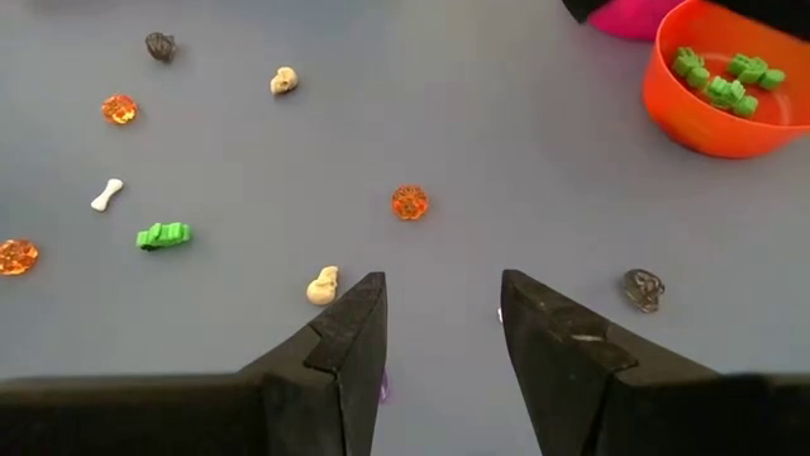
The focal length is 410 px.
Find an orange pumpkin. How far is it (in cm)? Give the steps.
Location: (410, 202)
Edge pixels: (390, 203), (428, 203)
Apparent span = 428 - 390 = 38 px
Actual span ≈ 2.5 cm
Depth = focal length * actual span / apparent span = 410 * 2.5 / 38 = 27.0 cm
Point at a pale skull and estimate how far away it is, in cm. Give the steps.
Location: (324, 285)
Edge pixels: (322, 269), (322, 304)
Apparent span = 304 - 269 = 35 px
Actual span ≈ 2.1 cm
Depth = focal length * actual span / apparent span = 410 * 2.1 / 35 = 24.6 cm
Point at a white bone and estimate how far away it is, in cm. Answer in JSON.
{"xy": [109, 194], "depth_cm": 28.7}
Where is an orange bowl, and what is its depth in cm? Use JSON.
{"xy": [727, 77], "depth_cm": 30.1}
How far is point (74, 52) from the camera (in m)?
0.36
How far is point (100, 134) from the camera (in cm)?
31.5
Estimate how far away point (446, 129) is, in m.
0.30
